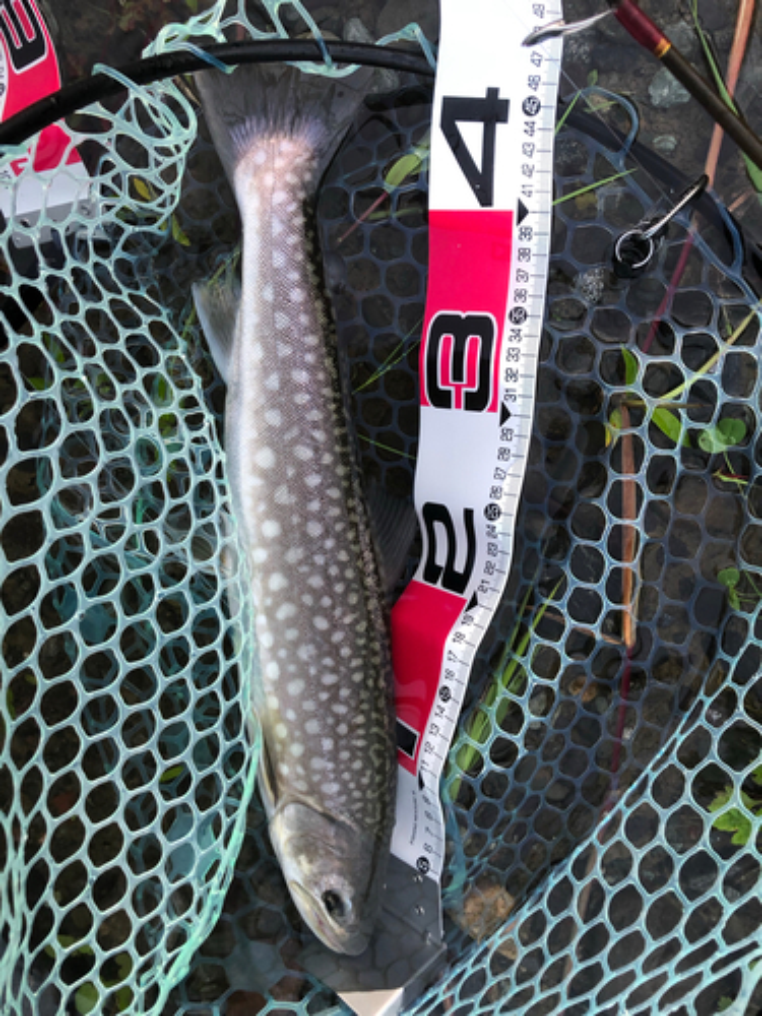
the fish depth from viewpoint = 49.7 cm
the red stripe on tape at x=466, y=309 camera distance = 48.8 cm
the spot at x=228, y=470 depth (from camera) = 50.5 cm
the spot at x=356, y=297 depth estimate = 55.4 cm
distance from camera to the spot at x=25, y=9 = 50.2 cm
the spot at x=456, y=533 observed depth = 50.6 cm
